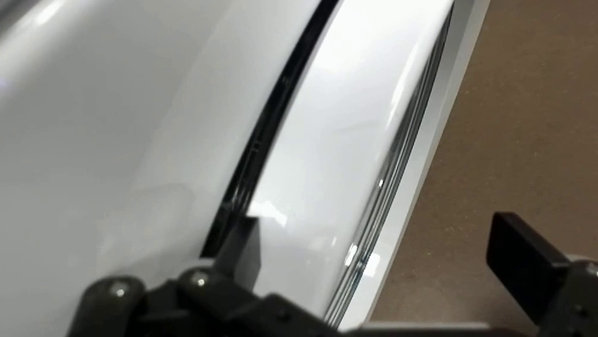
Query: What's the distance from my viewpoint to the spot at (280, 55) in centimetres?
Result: 15.6
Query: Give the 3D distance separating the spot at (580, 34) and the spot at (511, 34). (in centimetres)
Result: 17.1
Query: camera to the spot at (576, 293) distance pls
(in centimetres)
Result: 9.9
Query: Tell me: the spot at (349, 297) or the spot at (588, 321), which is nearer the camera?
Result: spot at (588, 321)
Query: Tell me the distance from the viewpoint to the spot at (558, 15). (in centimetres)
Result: 120.1
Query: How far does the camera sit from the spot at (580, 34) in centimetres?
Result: 116.1
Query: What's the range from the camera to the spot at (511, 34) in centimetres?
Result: 117.7
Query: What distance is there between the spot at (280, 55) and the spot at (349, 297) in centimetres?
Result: 41.5
